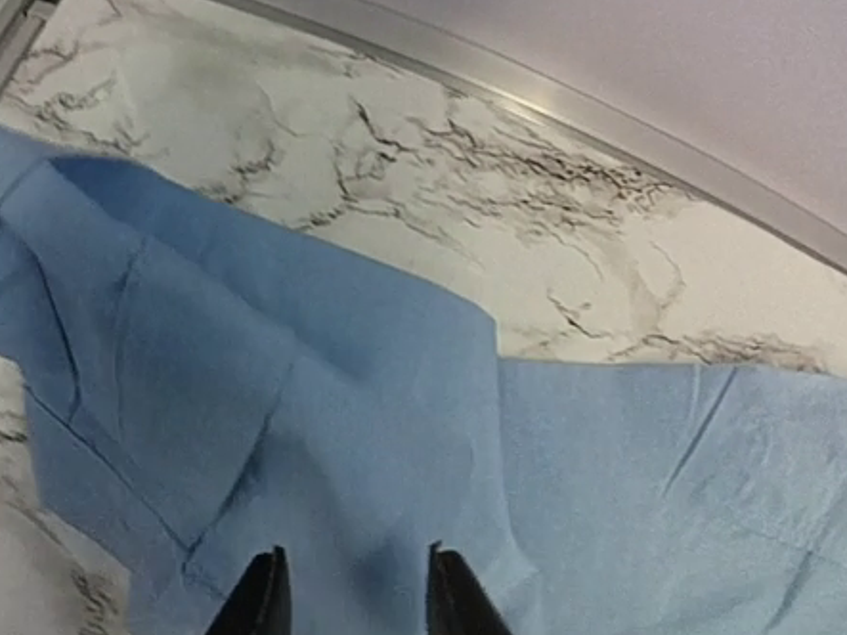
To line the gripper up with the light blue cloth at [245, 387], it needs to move three centimetres to the left.
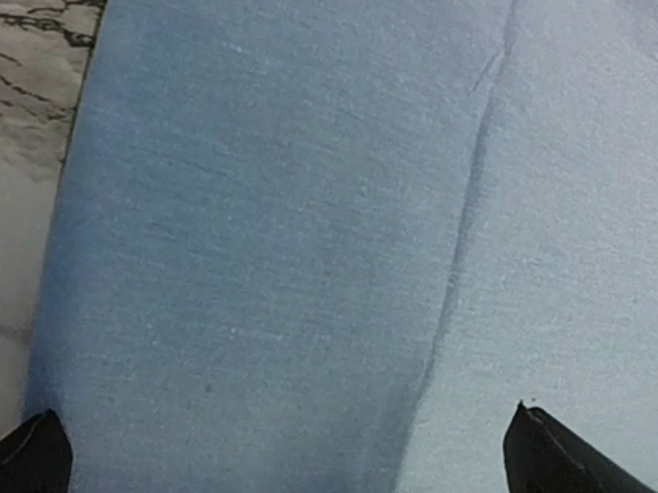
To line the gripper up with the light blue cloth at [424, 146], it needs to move three centimetres to the right.
